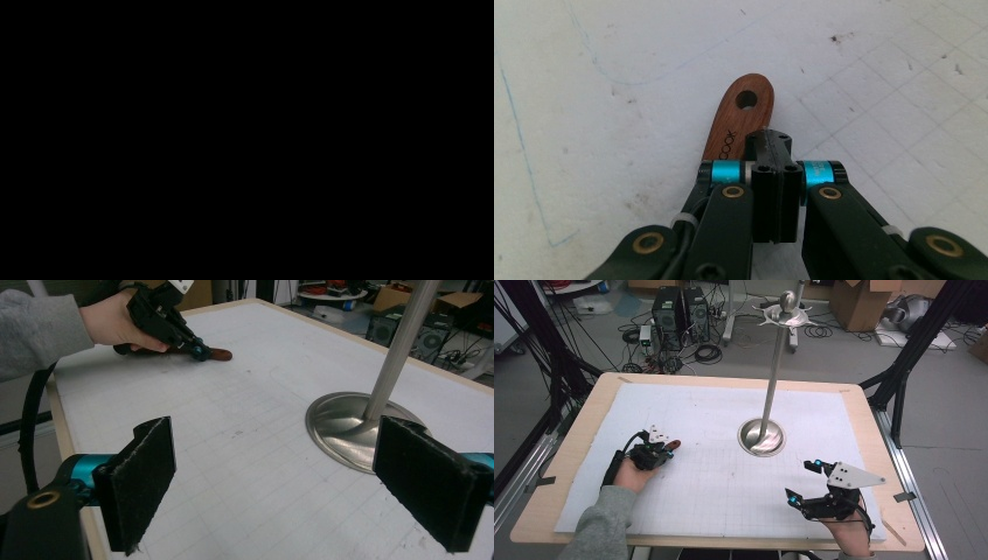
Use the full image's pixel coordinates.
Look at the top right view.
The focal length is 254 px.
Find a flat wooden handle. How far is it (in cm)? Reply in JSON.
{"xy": [737, 121], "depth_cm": 10.3}
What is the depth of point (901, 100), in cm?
11.8
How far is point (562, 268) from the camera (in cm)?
10.6
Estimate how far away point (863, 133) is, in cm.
11.4
